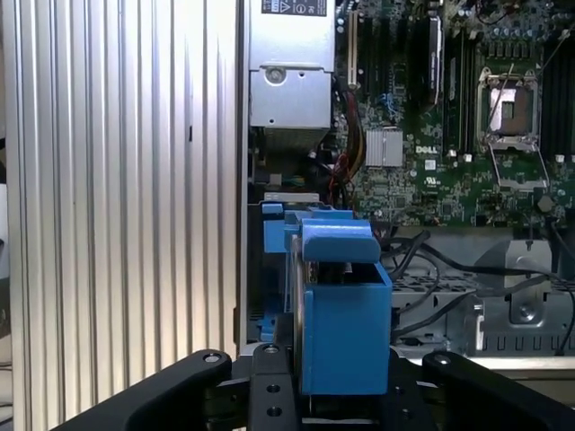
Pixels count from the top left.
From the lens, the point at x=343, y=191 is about 34.9 centimetres away.
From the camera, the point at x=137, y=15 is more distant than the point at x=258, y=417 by 35.0 centimetres.
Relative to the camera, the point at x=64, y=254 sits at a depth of 43.2 centimetres.
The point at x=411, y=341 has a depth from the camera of 34.2 centimetres.
